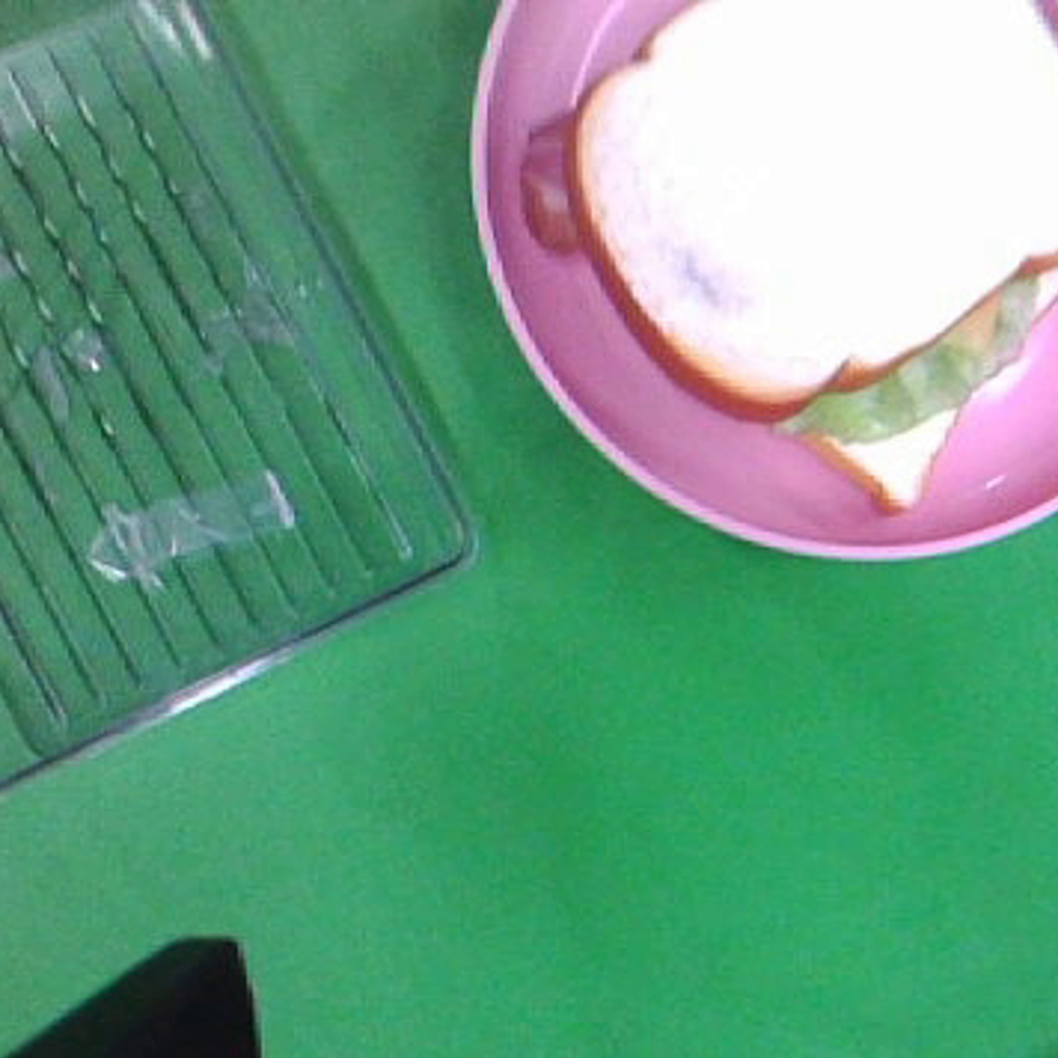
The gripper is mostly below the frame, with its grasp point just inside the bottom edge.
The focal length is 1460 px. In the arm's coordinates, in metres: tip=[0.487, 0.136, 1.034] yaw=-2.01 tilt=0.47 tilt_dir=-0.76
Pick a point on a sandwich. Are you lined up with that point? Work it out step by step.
Sandwich: pixel (827, 200)
Where the gripper would land: (548, 841)
Error right in the picture ≈ 0.064 m
Error up in the picture ≈ 0.167 m
Picture right, in the arm's axes = (cos(yaw), sin(yaw)) = (cos(-2.01), sin(-2.01)) = (-0.425, -0.905)
Picture up, in the arm's axes = (-sin(yaw), cos(yaw)) = (0.905, -0.425)
Move = error right * picture right + error up * picture up = 0.064 * (-0.425, -0.905) + 0.167 * (0.905, -0.425) = (0.124, -0.129) m
New position = tip + move = (0.487, 0.136) + (0.124, -0.129) = (0.611, 0.007) m
Length of the move = sqrt(0.124^2 + (-0.129)^2) = 0.179 m
Lined up (within 0.02 m)? 0.179 >= 0.02, so no
